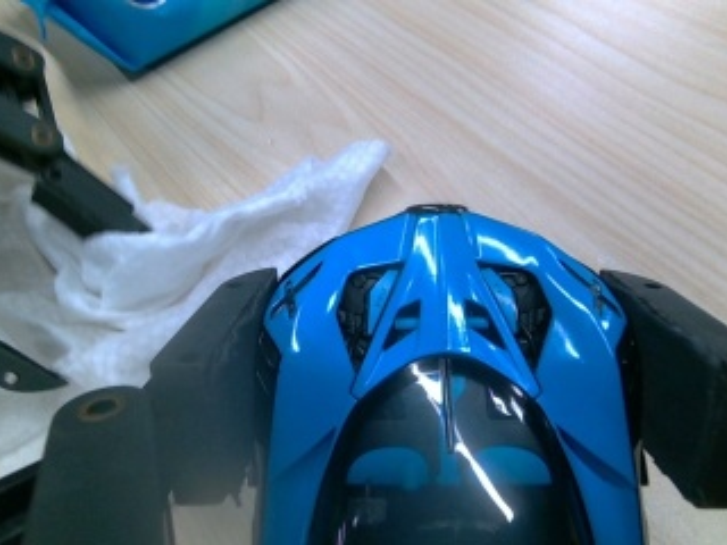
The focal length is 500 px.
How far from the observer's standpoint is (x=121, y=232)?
0.145 meters

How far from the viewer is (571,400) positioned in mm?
66

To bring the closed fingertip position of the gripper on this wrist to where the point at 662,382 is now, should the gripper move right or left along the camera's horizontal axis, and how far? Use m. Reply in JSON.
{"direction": "right", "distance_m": 0.030}

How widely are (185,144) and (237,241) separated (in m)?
0.072

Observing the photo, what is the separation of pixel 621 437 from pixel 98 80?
254 mm

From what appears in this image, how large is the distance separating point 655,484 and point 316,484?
0.319 feet

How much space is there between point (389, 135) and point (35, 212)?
4.74 inches

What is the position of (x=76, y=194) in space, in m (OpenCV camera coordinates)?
(-0.080, -0.022, 0.142)

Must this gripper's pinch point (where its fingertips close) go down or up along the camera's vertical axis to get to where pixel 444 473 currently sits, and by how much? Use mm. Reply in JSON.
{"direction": "down", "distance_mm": 19}

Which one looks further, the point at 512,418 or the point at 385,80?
the point at 385,80

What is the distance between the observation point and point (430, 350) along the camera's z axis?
68 mm

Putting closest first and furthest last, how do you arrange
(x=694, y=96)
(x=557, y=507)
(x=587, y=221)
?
(x=557, y=507)
(x=587, y=221)
(x=694, y=96)

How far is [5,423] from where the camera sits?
144 mm

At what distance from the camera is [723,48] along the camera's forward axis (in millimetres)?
191

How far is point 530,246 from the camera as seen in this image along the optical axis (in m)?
0.079

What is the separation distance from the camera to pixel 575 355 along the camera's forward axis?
0.069 m

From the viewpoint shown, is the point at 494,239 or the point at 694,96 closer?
the point at 494,239

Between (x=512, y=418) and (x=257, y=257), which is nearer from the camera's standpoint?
(x=512, y=418)

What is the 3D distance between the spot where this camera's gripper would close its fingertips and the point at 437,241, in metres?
0.035

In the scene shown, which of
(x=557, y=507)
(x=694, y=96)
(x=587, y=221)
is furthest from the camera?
(x=694, y=96)

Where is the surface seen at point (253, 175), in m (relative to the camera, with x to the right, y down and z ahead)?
(-0.041, -0.036, 0.189)

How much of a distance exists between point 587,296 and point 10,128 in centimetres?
14.7

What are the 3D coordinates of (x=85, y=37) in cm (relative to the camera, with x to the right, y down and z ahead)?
(-11.4, -9.7, 20.9)

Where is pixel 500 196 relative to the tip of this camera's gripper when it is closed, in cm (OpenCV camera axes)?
(3.2, -3.3, 5.7)

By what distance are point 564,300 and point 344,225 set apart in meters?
0.103

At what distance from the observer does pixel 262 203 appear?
157 millimetres

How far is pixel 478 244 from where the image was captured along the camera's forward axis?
0.259ft
